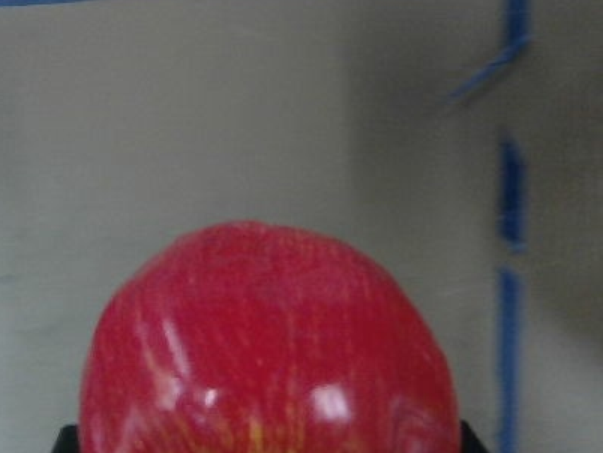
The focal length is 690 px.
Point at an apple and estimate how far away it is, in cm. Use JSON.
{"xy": [269, 404], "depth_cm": 11.1}
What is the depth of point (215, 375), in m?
0.114
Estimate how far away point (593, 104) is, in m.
0.292
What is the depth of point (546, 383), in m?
0.308
